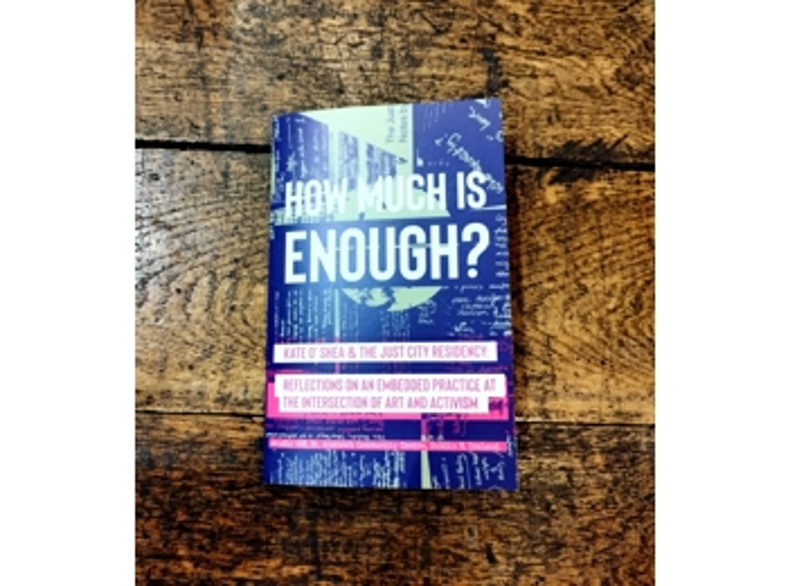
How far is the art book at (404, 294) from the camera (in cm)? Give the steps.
Edges: (390, 105), (390, 488)
Physical size ≈ 20.5 cm
Apparent size = 488 - 105 = 383 px
Focal length ≈ 540 px
Distance from the camera = focal length × physical size / apparent size = 540 × 20.5 / 383 = 28.9 cm
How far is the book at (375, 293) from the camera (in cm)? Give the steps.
Edges: (397, 103), (394, 488)
Physical size ≈ 20.6 cm
Apparent size = √((397 - 394)² + (488 - 103)²) = 385 px
Distance from the camera = focal length × physical size / apparent size = 540 × 20.6 / 385 = 28.9 cm
